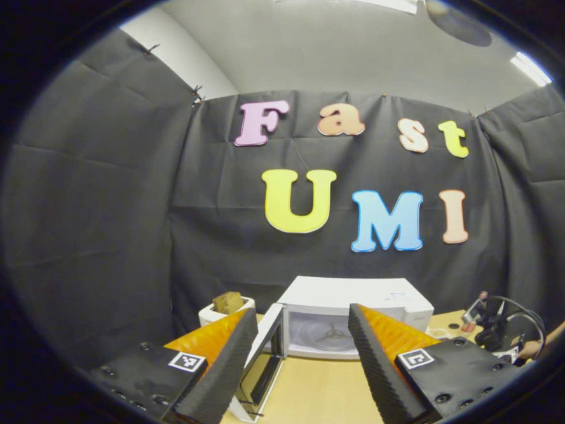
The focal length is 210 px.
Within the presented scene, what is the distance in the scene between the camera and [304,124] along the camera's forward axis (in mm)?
1021

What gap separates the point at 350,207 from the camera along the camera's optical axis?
0.910 m

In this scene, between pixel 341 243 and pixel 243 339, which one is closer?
pixel 243 339

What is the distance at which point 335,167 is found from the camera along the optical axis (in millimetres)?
956

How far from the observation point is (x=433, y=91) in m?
1.616

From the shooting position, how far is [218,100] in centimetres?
112.4

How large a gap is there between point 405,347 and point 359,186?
36.85 inches

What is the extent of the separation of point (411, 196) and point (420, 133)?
1.569ft

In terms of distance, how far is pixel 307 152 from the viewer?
987 millimetres

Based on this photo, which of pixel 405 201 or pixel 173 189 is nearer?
pixel 405 201

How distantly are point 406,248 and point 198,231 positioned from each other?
1035mm

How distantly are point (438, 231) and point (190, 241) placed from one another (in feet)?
4.216

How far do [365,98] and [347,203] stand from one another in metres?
0.781

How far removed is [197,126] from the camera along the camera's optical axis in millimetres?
1073

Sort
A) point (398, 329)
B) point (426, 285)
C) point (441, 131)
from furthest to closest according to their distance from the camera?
point (441, 131)
point (426, 285)
point (398, 329)

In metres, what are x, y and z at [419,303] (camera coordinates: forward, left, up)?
(0.418, -0.379, -0.294)

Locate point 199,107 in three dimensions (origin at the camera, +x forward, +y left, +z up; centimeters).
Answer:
(110.5, 56.8, 78.7)

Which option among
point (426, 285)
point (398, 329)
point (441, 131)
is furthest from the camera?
point (441, 131)

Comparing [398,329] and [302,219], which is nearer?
[398,329]

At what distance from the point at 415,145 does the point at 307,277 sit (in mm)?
985

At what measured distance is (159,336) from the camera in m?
0.714

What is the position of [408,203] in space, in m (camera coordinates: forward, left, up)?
(0.862, -0.621, 0.050)

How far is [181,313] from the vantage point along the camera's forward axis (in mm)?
944
